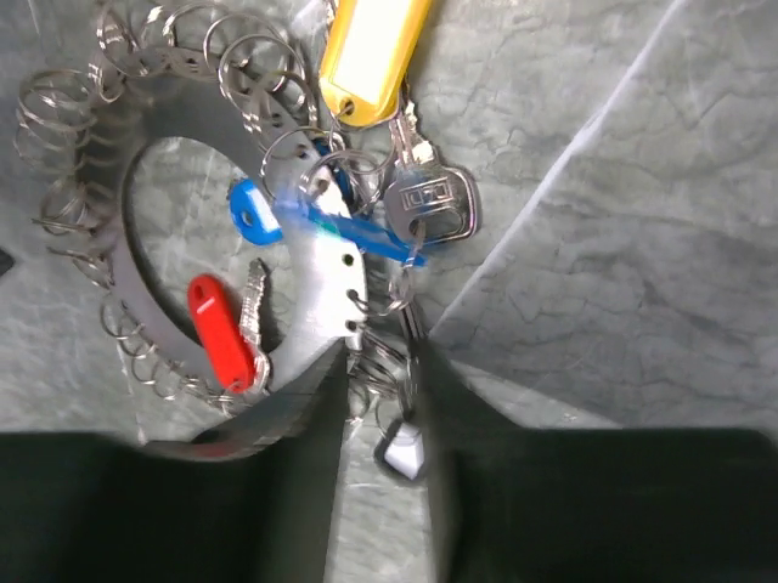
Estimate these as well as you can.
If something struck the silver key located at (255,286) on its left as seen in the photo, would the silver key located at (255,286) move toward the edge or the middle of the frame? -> the middle
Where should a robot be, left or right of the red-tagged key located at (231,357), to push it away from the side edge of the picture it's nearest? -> left
